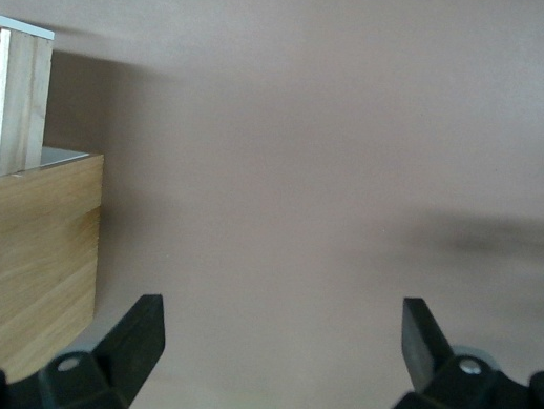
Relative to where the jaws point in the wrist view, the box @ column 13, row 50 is fourteen centimetres up.
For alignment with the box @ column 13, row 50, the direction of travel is left.
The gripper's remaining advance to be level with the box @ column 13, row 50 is twenty-four centimetres.
